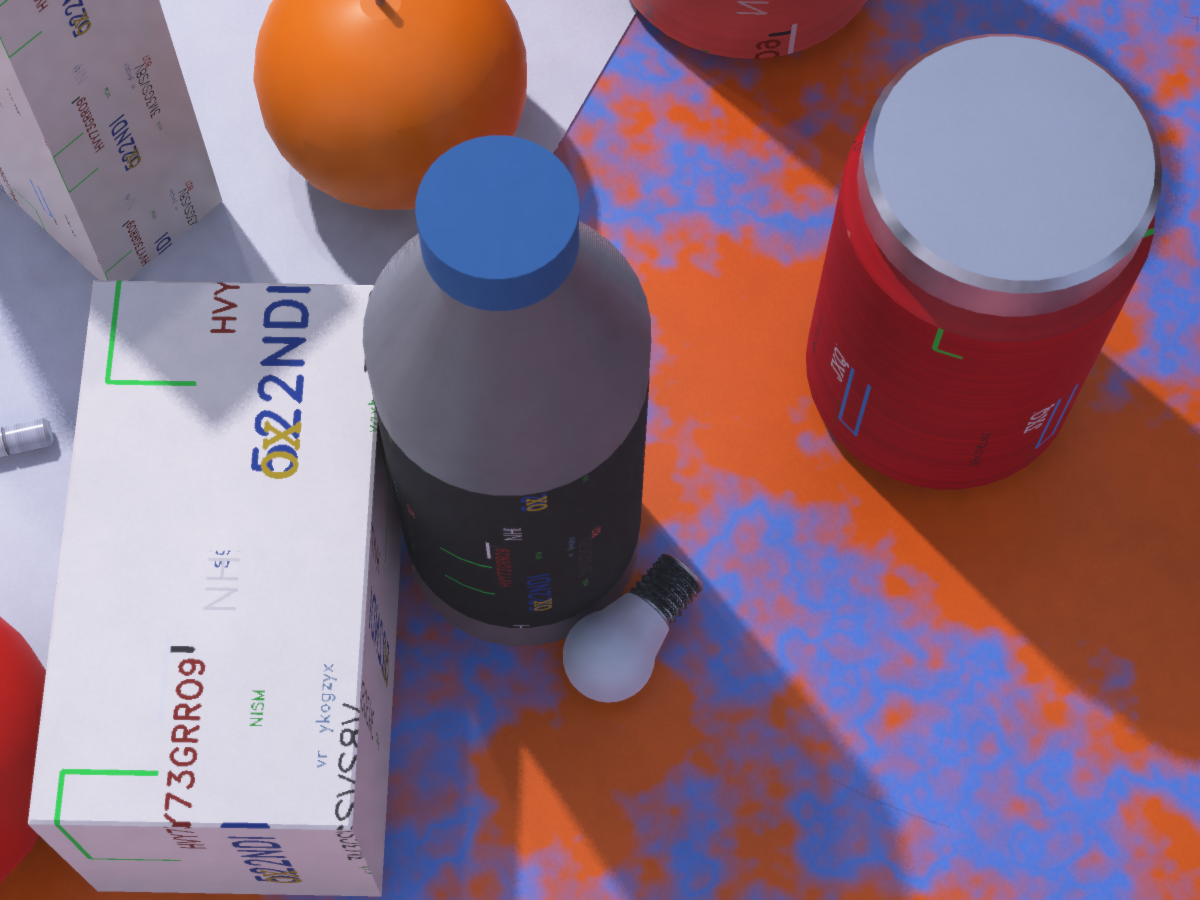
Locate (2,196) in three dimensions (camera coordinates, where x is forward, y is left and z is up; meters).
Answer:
(0.594, 0.163, 0.069)

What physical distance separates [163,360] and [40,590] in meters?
0.088

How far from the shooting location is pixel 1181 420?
571 mm

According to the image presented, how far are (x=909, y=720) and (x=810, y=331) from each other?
10.2 centimetres

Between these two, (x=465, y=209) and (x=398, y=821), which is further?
(x=398, y=821)

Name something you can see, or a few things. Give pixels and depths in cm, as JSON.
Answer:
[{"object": "jar", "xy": [979, 257], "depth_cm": 46.2}, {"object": "box", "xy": [223, 598], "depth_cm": 47.4}]

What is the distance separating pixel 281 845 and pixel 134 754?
38mm

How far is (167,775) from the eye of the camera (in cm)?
45.9

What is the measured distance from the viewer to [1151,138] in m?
0.473

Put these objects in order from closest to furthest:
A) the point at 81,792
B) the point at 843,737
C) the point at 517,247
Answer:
1. the point at 517,247
2. the point at 81,792
3. the point at 843,737

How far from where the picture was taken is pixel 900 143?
47.2 cm

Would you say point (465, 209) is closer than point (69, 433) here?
Yes

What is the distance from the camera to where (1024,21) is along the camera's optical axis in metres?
0.618

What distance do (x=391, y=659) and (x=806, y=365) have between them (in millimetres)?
133

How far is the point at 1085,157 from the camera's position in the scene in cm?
47.1

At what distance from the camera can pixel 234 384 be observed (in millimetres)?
494

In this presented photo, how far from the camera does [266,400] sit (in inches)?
19.38

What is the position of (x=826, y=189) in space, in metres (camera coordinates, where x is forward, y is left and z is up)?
(0.597, -0.062, 0.071)
